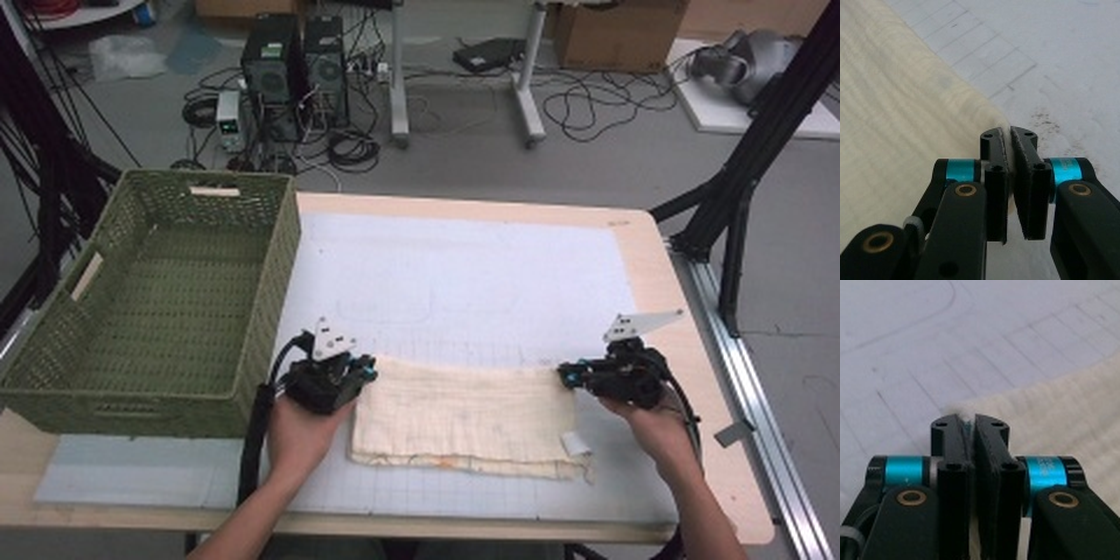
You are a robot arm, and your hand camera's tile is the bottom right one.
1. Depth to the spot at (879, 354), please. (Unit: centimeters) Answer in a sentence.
The spot at (879, 354) lies at roughly 17.0 cm from the camera.
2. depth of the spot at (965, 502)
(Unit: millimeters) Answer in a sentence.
From where the picture was taken, the spot at (965, 502) is about 80 mm away.
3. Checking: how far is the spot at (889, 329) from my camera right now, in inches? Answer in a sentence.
The depth of the spot at (889, 329) is 7.2 in.
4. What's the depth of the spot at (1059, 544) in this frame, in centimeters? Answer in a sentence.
The spot at (1059, 544) has a depth from the camera of 6.2 cm.
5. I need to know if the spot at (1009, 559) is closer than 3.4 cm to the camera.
No
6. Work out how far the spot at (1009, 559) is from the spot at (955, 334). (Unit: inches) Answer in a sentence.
The actual distance between the spot at (1009, 559) and the spot at (955, 334) is close to 5.3 in.
